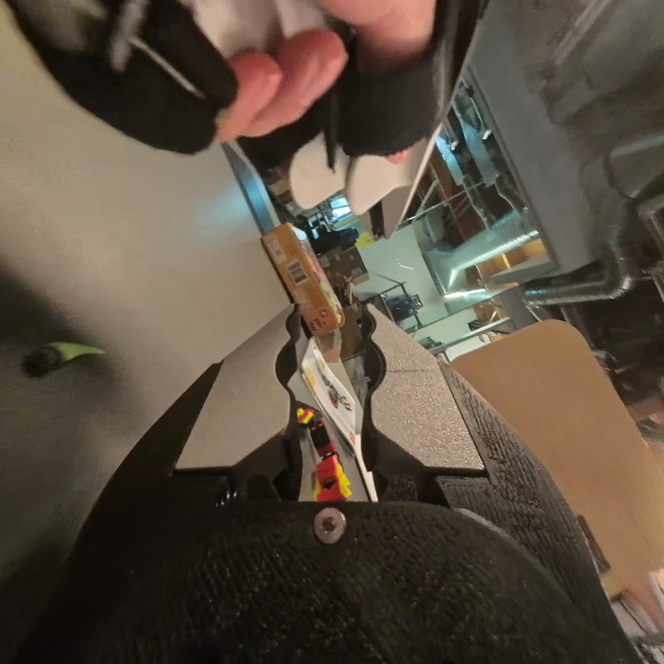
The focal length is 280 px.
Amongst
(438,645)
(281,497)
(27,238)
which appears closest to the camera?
(438,645)

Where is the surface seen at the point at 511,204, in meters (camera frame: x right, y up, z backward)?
(2.101, 1.489, -3.264)

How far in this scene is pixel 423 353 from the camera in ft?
0.325

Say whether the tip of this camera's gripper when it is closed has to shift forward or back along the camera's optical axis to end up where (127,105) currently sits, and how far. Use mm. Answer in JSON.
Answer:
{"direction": "back", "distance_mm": 101}

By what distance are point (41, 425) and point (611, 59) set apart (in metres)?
3.015

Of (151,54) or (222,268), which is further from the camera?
(222,268)

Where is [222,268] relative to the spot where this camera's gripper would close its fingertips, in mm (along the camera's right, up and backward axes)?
(-92, 41, -84)

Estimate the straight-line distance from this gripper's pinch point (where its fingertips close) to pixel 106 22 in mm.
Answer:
121

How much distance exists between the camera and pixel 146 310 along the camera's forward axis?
0.455 ft

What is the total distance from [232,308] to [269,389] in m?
0.157

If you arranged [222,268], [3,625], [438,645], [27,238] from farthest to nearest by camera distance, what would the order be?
[222,268]
[27,238]
[3,625]
[438,645]

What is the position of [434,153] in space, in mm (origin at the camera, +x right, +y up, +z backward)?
(1764, 3073, -4793)

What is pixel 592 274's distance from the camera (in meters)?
2.519

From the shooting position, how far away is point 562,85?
2.192 metres

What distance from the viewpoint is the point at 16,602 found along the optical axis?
0.213 feet

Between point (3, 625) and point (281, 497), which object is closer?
point (3, 625)

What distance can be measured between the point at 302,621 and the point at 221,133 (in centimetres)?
10.2

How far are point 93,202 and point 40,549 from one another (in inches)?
5.57

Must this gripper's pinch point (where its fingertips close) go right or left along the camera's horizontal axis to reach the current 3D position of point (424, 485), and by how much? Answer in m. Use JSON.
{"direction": "right", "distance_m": 0.022}

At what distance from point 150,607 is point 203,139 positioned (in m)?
0.089

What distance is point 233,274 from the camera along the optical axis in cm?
25.4

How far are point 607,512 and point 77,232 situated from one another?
2.003 feet

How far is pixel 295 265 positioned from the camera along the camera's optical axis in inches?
15.25

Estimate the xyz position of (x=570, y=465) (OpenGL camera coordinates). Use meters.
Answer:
(0.327, -0.183, -0.382)

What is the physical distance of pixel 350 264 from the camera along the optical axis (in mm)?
4071

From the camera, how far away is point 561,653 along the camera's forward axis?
0.037 m

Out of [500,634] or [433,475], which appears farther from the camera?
[433,475]
